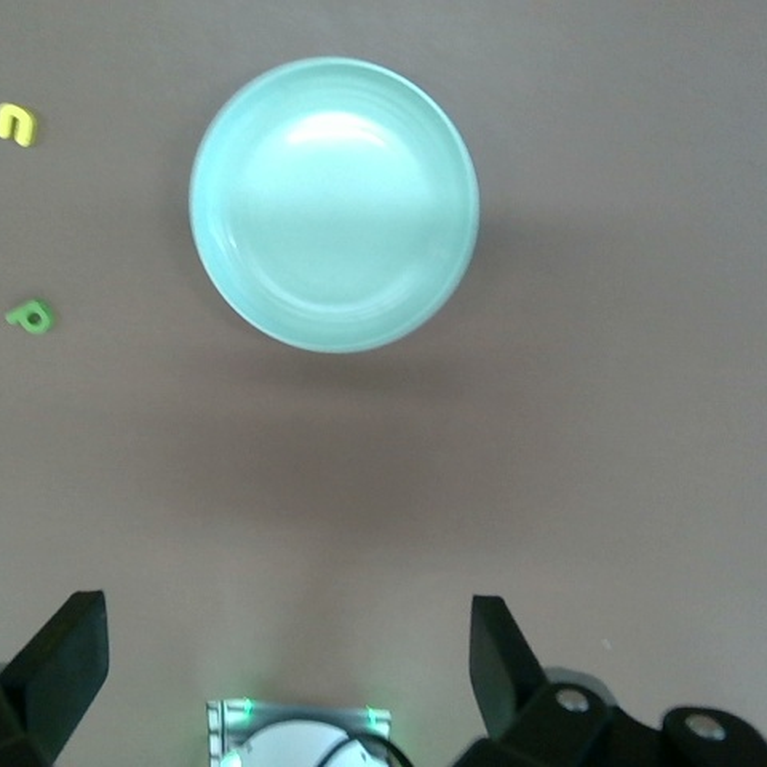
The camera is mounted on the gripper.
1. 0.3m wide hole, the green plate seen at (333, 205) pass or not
yes
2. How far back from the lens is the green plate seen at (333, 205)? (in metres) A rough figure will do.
approximately 0.45m
